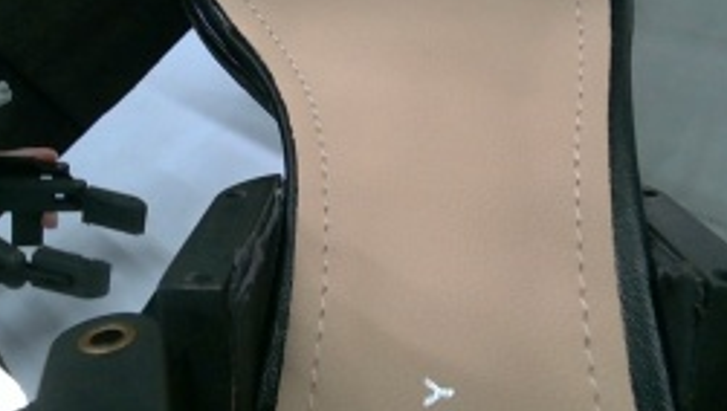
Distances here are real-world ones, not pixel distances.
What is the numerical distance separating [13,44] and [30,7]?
8.1 centimetres

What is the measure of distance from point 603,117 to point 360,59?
1.34 inches

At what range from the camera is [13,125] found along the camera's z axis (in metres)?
1.30

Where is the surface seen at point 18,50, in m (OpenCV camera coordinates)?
(-0.673, -0.304, 1.235)

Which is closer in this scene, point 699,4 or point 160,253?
point 699,4

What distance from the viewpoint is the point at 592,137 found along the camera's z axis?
0.249 feet

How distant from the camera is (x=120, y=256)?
47.0 centimetres

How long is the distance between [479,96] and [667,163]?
0.904ft

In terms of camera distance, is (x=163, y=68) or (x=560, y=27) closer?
(x=560, y=27)

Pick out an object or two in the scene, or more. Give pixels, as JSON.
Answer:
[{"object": "tan insole", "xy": [450, 169]}]

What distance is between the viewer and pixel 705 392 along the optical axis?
69mm

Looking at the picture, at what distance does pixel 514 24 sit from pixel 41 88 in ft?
4.62

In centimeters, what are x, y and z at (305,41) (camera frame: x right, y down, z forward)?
(-0.8, -2.4, 9.2)

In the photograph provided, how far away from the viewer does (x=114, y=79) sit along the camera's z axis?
4.539ft

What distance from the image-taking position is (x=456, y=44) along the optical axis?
0.278 ft

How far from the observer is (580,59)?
0.08 meters

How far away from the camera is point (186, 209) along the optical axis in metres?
0.47

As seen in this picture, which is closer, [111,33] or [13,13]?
[13,13]
